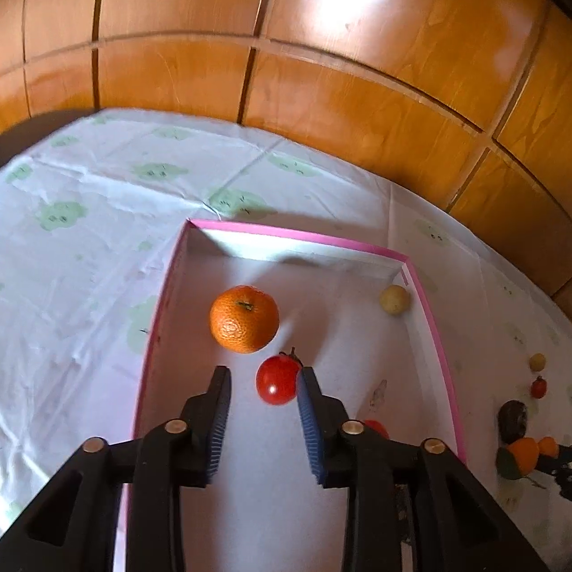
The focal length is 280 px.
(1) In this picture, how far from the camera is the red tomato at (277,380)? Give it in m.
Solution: Along the camera's viewing axis, the red tomato at (277,380) is 0.129 metres out.
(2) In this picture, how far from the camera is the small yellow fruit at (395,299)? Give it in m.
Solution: Along the camera's viewing axis, the small yellow fruit at (395,299) is 0.195 metres out.
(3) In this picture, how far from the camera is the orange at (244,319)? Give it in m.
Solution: Along the camera's viewing axis, the orange at (244,319) is 0.142 metres out.
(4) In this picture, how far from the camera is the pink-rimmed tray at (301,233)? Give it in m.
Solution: Along the camera's viewing axis, the pink-rimmed tray at (301,233) is 0.203 metres out.
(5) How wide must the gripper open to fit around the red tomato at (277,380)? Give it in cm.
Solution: To grasp the red tomato at (277,380), the gripper must open about 2.6 centimetres.
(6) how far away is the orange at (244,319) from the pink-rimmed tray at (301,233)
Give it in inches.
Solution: The estimated distance from the orange at (244,319) to the pink-rimmed tray at (301,233) is 3.7 inches.
